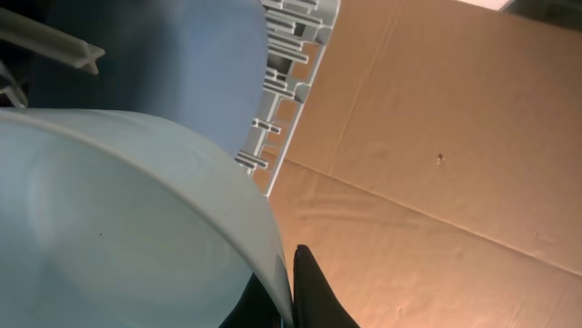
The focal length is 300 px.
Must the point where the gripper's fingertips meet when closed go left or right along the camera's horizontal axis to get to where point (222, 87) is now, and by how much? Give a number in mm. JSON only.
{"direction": "left", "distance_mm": 44}

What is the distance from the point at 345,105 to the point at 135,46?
53.2cm

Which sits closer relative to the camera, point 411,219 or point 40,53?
point 40,53

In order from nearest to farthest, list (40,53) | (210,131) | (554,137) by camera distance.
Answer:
(40,53) → (210,131) → (554,137)

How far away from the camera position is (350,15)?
0.620 m

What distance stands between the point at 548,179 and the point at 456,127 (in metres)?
0.190

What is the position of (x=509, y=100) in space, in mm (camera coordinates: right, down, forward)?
(425, -118, 561)

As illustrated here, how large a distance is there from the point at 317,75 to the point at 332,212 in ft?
0.980

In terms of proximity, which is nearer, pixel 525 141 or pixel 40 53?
pixel 40 53

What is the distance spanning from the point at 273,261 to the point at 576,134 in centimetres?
70.9

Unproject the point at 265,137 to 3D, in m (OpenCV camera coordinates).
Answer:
(-0.036, -0.040, 0.475)

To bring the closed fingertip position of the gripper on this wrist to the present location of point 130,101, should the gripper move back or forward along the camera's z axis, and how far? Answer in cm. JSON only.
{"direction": "forward", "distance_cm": 4.8}

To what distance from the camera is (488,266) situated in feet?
1.896

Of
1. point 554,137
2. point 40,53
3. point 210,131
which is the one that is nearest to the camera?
point 40,53

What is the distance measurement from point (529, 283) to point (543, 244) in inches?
3.16

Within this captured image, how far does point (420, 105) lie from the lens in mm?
596

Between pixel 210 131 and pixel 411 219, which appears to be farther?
pixel 411 219

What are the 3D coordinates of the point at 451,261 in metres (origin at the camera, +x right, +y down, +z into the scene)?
(0.330, 0.199, 0.592)

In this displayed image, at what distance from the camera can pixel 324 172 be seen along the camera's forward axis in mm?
642

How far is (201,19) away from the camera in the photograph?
15.5cm

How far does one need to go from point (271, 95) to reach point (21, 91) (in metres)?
0.341

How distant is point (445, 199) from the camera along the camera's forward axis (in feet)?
1.940

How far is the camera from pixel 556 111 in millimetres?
545

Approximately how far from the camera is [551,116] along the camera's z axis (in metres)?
0.547

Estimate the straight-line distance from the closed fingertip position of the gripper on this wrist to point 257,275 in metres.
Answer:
0.025

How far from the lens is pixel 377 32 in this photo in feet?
1.998

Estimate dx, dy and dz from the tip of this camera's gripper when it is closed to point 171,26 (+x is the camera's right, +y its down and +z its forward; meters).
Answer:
(-0.056, -0.100, 0.047)
